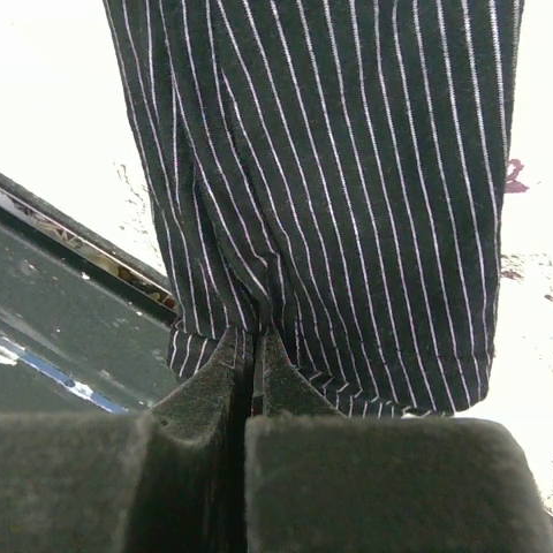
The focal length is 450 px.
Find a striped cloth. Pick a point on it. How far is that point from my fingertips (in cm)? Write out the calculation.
Where the fingertips would meet: pixel (257, 339), depth: about 14.9 cm
Striped cloth: pixel (324, 138), depth: about 11.2 cm
Ahead = object depth - fingertip depth = 11.2 - 14.9 = -3.7 cm
Right of the fingertips: about 1.8 cm
Down from the fingertips: about -5.4 cm
Straight-line distance = sqrt(ahead^2 + right^2 + down^2) = sqrt((-3.7)^2 + 1.8^2 + (-5.4)^2) = 6.8 cm
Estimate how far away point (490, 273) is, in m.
0.123
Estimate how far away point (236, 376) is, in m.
0.099
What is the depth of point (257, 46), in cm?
10.4
